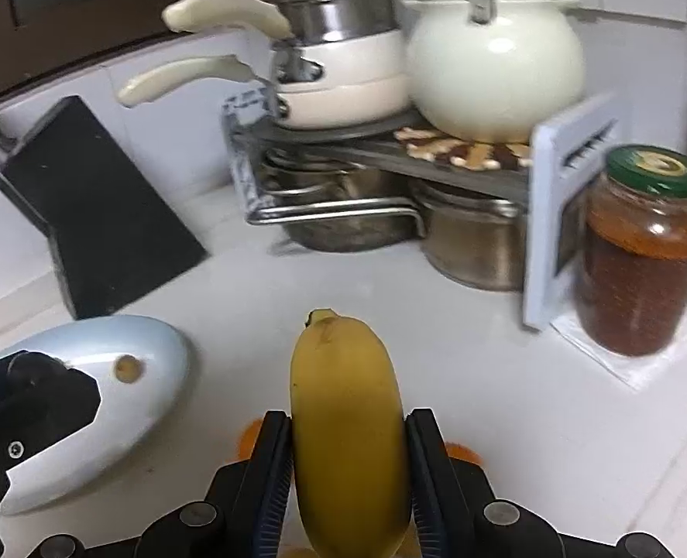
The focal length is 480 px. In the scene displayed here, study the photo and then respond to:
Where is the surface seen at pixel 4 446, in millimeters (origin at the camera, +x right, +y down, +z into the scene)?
(-92, 44, 99)

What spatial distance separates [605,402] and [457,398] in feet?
0.357

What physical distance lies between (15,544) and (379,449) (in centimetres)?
31.9

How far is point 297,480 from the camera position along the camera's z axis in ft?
0.341

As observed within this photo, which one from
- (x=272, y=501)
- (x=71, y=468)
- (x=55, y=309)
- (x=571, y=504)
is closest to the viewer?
(x=272, y=501)

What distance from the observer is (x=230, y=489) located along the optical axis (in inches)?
3.46

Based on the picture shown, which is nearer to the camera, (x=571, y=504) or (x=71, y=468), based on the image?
(x=571, y=504)

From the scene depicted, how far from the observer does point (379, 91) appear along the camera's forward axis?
43.3 centimetres

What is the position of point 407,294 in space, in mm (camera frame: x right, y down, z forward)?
(58, 14, 437)

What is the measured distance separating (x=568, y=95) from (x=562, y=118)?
2.44 inches

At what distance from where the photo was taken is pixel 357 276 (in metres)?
0.475

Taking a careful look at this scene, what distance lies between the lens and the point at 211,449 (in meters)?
0.313

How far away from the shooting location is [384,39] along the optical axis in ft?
1.399

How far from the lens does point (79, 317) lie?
453 millimetres

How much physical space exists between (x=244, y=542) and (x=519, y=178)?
30.5 centimetres

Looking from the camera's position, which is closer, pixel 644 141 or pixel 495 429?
pixel 495 429

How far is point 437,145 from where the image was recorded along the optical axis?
1.236 ft

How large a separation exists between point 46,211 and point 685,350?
1.909 ft

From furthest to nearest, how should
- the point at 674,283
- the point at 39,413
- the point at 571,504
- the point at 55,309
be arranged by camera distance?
the point at 55,309 > the point at 674,283 > the point at 571,504 > the point at 39,413

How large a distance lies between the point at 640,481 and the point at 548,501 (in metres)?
0.063

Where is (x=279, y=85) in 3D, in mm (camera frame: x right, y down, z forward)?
(-64, -195, 451)

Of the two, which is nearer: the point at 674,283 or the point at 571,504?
the point at 571,504

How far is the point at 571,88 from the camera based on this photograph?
1.051 ft
